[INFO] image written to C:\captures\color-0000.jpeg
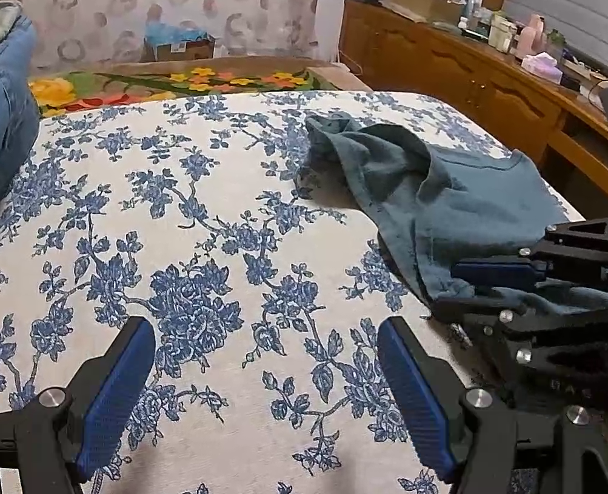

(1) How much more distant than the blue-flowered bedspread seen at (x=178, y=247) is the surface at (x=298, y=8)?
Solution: 1.81 m
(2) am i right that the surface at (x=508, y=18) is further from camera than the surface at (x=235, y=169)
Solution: yes
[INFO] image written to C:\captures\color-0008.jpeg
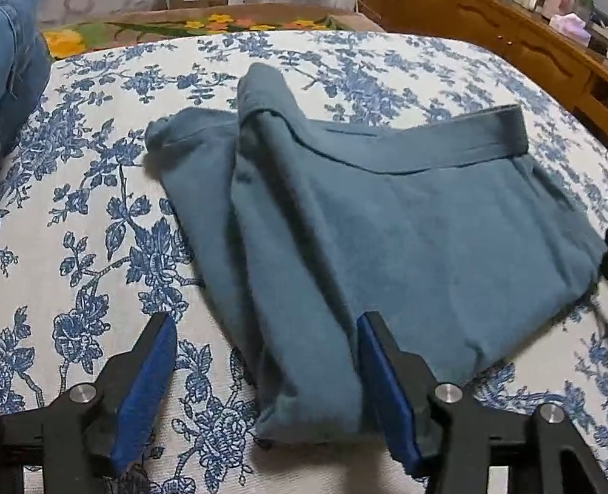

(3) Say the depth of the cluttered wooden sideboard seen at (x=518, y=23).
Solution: 1.19 m
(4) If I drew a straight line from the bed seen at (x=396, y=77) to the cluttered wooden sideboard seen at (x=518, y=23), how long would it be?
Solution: 1.44 m
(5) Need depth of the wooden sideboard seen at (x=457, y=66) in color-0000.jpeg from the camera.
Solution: 1.55 m
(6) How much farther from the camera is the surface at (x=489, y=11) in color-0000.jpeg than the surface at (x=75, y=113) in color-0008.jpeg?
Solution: 1.37 m
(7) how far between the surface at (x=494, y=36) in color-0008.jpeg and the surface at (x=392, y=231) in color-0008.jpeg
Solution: 1.72 m
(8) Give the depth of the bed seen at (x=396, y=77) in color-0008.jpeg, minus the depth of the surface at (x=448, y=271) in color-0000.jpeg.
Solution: 0.07 m
